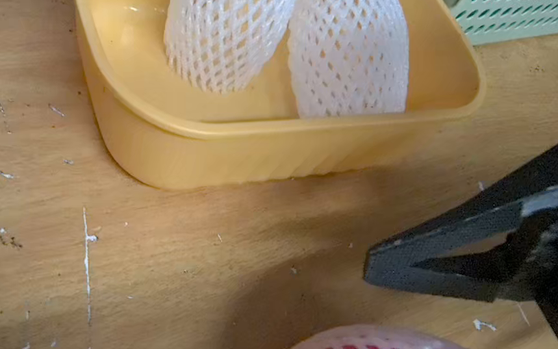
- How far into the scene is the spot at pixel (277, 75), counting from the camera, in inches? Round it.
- 13 in
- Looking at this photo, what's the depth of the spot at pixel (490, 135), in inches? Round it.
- 16 in
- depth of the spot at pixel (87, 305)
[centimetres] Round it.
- 19 cm
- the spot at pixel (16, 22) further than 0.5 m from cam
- no
